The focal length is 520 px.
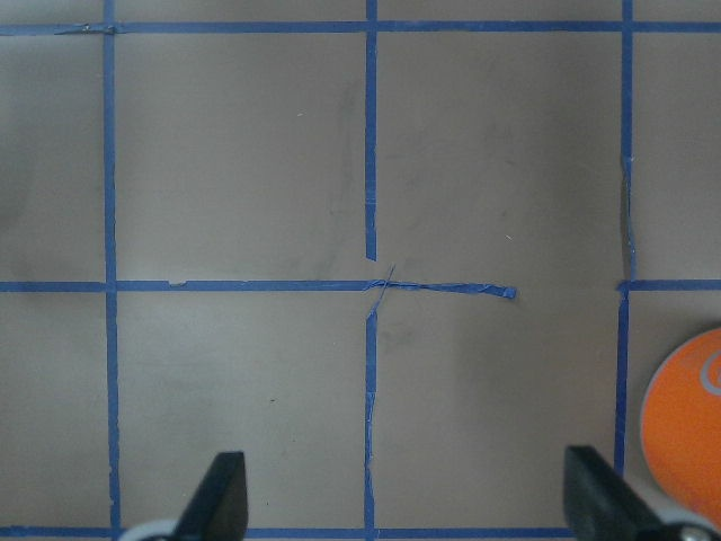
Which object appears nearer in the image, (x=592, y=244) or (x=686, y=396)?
(x=686, y=396)

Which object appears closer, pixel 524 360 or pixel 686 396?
pixel 686 396

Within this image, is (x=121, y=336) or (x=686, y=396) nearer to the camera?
(x=686, y=396)

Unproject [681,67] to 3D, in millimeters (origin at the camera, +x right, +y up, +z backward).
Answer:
(296, 191, -483)

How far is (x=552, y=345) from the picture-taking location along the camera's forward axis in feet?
1.629

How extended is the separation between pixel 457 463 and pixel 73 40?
537 millimetres

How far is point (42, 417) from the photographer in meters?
0.500

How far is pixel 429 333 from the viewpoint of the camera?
1.627ft

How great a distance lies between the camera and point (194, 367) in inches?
19.60

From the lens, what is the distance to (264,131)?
0.486m

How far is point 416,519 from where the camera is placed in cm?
50.5

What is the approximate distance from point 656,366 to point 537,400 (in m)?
0.117

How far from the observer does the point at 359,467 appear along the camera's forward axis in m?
0.503

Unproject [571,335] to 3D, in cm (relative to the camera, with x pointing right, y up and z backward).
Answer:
(19.9, -6.0, -49.6)

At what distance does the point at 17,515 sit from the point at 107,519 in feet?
0.291

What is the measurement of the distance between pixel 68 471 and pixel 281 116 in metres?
0.397

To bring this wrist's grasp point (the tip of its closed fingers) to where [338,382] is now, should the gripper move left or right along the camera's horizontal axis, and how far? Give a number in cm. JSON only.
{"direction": "left", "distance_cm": 3.5}

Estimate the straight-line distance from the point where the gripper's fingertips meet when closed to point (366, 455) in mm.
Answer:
362

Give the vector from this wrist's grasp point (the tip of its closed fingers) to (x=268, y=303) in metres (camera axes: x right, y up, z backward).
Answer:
(-0.100, 0.028, -0.334)

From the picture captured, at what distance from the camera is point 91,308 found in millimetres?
494

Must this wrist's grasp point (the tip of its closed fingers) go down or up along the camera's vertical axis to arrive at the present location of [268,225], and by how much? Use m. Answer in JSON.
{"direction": "up", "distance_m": 0.101}

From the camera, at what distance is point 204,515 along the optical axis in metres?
0.113

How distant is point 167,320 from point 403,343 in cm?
22.5

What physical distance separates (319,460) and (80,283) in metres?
0.282

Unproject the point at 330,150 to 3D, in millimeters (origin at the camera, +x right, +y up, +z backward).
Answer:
(-29, 114, -487)
